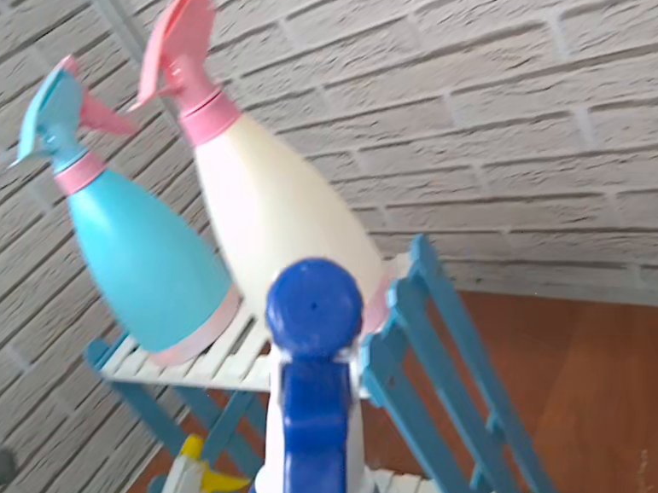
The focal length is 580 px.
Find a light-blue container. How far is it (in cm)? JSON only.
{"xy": [162, 281], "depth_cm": 41.0}
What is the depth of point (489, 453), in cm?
40.1
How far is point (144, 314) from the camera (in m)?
0.405
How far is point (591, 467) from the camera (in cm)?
51.4
